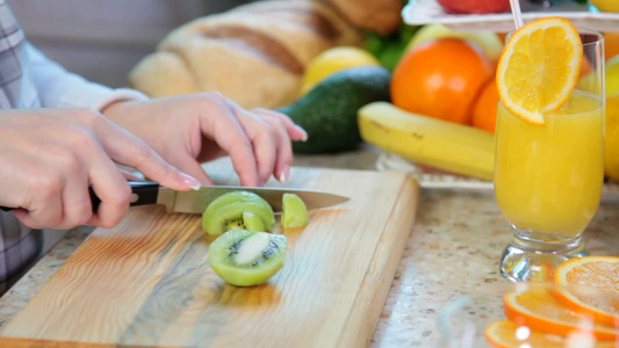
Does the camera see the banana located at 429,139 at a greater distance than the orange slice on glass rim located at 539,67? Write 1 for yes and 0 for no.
1

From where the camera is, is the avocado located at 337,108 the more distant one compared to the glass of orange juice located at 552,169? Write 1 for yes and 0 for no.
1

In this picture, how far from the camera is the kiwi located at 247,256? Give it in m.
I'd say 0.680 m.

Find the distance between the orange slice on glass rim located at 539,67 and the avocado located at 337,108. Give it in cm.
Best guess: 35.0 cm.

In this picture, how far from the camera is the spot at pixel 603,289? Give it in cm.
The depth is 63.8 cm.

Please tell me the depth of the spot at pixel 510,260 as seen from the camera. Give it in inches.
I'd estimate 28.8 in.

